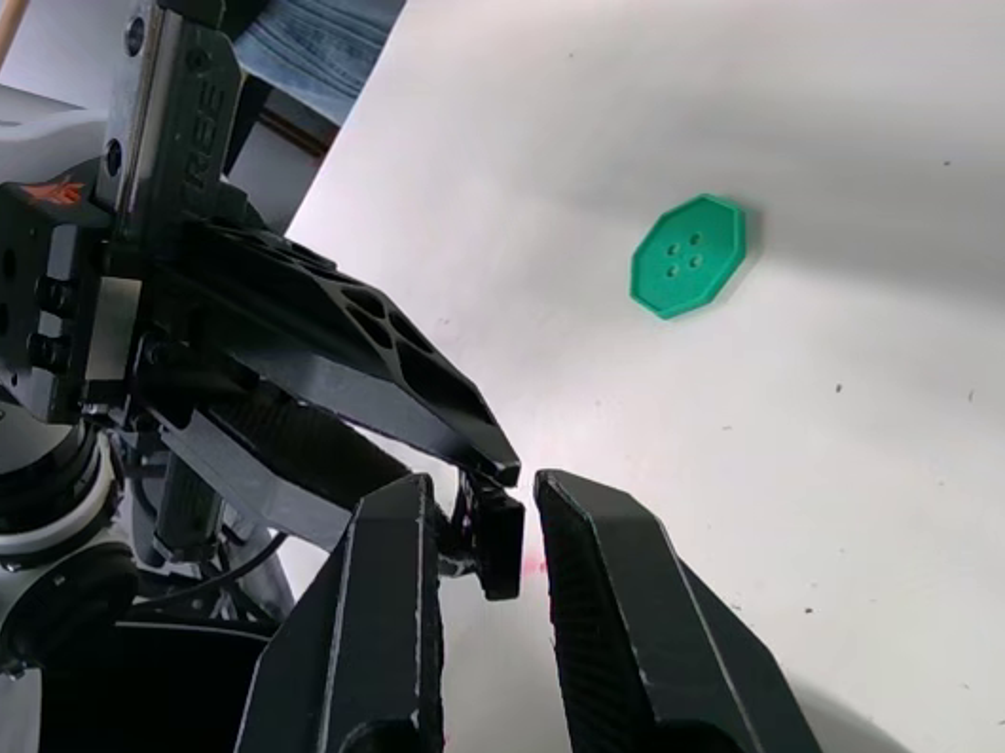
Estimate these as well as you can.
Find the true width of the green round disc. Give it in inches. Leave out the unit.
1.8

